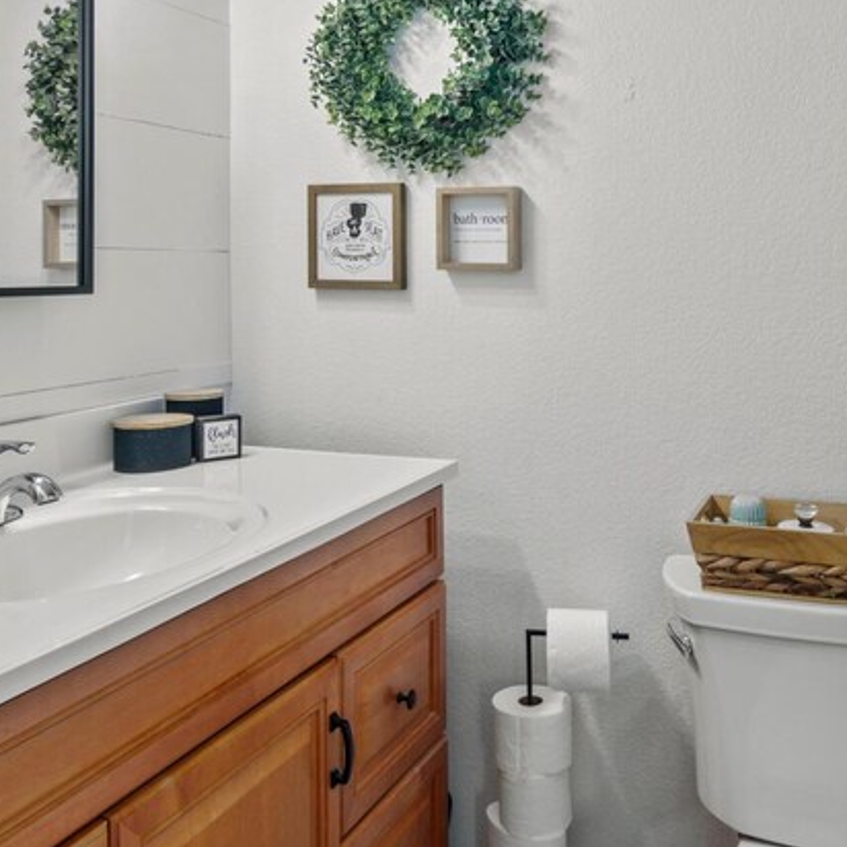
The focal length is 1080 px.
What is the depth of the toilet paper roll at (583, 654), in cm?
183.7
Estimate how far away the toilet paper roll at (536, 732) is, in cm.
185.4
